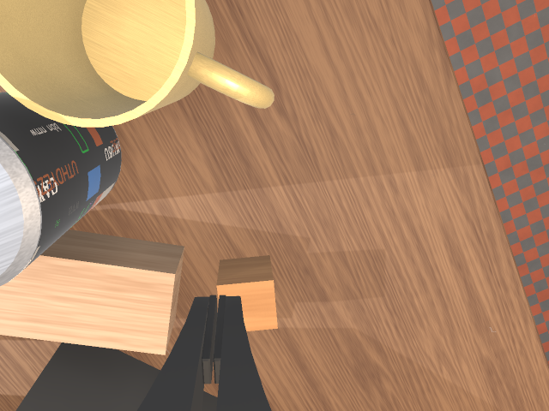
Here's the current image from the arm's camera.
Prompt: Distance from the jaw tips to the block located at x=251, y=289 along the approach axis?
Response: 83 mm

Prompt: Distance from the jaw tips to the mug located at x=102, y=56 along the approach axis?
Response: 119 mm

Prompt: Distance from the jaw tips to the block located at x=88, y=294 along the approach axis?
Response: 78 mm

Prompt: Distance from the jaw tips to the surface at x=39, y=368 along the approach axis?
Response: 114 mm

